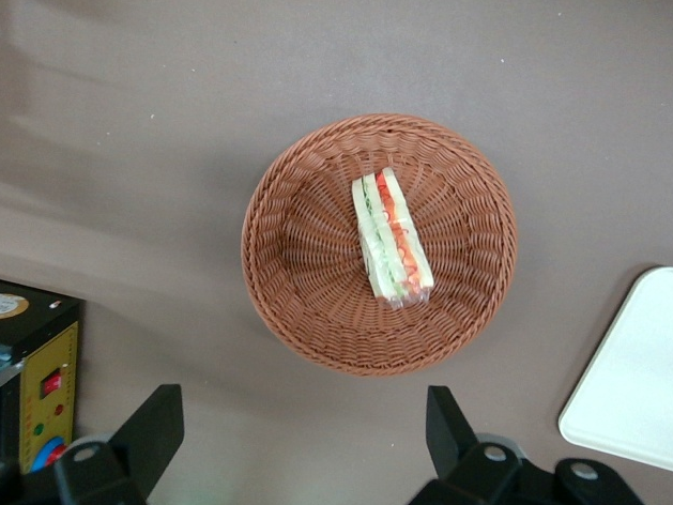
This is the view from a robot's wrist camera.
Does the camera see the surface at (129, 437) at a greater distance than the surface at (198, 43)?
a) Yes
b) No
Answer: b
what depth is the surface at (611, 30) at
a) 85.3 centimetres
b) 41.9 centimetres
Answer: b
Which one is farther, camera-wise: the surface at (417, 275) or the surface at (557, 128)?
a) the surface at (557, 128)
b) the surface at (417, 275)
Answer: a
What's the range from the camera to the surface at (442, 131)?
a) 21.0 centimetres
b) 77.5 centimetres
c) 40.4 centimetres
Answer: c
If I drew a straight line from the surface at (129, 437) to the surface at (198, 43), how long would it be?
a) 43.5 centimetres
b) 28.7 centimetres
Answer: a
